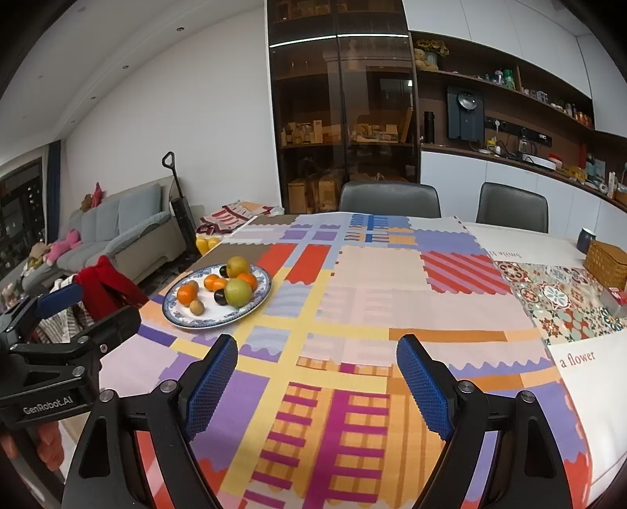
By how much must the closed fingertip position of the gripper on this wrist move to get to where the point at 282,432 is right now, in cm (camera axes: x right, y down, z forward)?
(-3.7, 13.0, 7.7)

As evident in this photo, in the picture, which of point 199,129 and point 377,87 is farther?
point 199,129

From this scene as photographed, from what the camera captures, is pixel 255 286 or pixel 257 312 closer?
pixel 257 312

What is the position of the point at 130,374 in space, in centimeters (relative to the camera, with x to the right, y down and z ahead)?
(-27.8, 15.6, 25.4)

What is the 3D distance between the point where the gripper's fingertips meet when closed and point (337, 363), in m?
0.18

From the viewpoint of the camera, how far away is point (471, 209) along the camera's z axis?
1.11 meters

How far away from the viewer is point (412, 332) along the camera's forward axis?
12.51 inches

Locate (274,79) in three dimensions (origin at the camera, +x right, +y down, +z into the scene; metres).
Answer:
(-0.254, -1.117, 1.077)

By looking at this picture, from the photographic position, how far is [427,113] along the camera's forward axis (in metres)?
1.12

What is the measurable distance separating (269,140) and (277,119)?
1.268 feet

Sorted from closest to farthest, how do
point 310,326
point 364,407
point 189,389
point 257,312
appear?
point 189,389
point 364,407
point 310,326
point 257,312

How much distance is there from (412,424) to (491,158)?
1.35 meters

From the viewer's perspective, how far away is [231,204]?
174.7 cm

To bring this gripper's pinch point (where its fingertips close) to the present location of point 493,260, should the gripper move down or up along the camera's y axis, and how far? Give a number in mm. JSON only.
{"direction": "up", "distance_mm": 58}

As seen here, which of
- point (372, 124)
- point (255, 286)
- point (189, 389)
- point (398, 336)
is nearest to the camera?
point (189, 389)

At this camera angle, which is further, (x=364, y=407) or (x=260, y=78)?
(x=260, y=78)

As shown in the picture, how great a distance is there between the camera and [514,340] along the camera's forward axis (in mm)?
264

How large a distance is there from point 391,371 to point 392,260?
0.29 m

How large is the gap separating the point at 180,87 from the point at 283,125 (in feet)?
4.09

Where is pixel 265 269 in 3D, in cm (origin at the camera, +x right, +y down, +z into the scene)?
(-11.0, 0.0, 50.5)

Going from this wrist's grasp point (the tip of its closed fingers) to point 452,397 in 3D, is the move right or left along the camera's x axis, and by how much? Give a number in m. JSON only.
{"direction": "right", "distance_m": 0.046}

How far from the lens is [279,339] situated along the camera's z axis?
326 mm

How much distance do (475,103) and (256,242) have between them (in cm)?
159.7

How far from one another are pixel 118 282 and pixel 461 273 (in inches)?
32.49

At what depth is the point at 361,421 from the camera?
21.1 cm

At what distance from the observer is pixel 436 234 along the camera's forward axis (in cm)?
62.6

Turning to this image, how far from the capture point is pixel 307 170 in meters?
1.43
